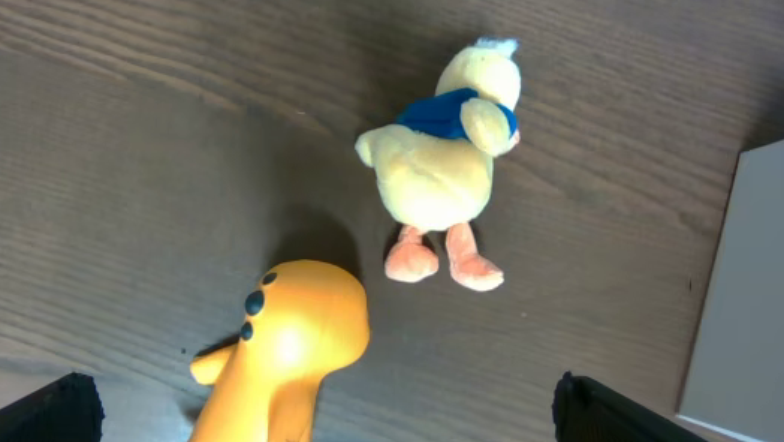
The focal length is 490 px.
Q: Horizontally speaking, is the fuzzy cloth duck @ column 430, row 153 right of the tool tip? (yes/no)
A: yes
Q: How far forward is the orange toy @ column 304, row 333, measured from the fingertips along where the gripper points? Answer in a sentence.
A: The forward offset of the orange toy from the gripper's fingertips along the approach axis is 12.2 cm.
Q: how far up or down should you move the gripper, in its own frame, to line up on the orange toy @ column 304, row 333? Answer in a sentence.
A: In the gripper frame, the vertical correction needed to align with the orange toy @ column 304, row 333 is 7.9 cm down.
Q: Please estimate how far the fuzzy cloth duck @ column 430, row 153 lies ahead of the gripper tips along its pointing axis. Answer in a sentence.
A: The forward offset of the fuzzy cloth duck @ column 430, row 153 from the gripper's fingertips along the approach axis is 17.5 cm.
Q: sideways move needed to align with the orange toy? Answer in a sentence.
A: The off-center distance of the orange toy from the gripper centerline is 0.9 cm left.
